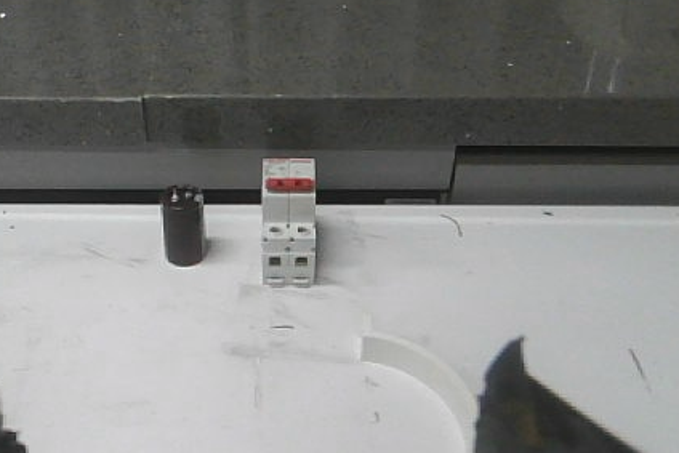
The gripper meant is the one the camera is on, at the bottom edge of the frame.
Query: Which way is the breaker, left or right of the gripper jaws?
Result: In this image, the breaker sits on the gripper's right.
Query: 40 inches forward along the gripper axis — would that still leave it short of the breaker? (yes/no)
Result: no
